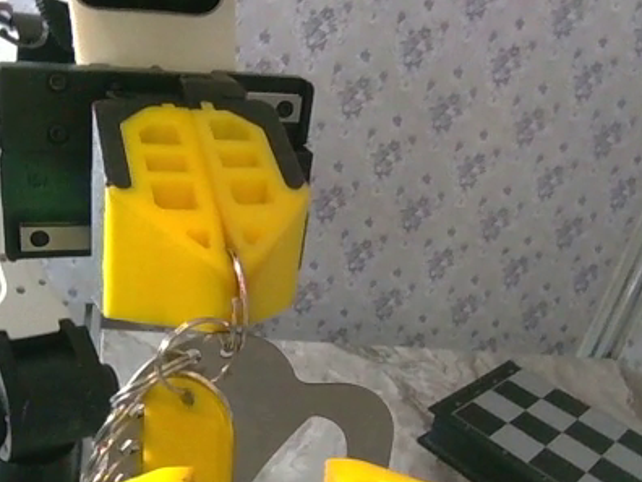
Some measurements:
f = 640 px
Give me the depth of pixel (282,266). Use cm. 15.0 cm.
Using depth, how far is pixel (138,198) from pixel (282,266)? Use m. 0.037 m.
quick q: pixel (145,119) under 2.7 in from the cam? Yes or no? No.
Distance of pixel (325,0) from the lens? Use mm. 680 mm.
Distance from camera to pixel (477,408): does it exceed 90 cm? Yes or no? No.
